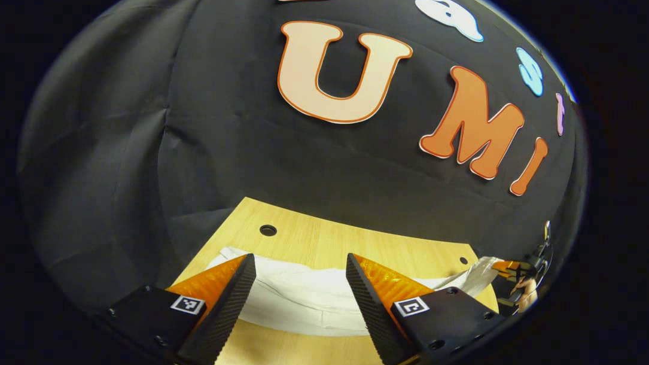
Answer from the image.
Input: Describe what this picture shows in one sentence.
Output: A wide-angle view past two orange and black gripper fingers shows a light wooden table with white fabric on it, in front of a dark cloth backdrop decorated with colourful letters.
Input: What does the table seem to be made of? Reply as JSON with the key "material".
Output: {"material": "wood"}
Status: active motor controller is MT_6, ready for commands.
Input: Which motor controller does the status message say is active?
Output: The active motor controller is MT_6.
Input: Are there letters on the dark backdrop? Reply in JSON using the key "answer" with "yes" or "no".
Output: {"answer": "yes"}
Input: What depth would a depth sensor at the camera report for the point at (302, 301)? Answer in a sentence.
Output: In camera coordinates, the point at (302, 301) has a depth of 15.0 in.
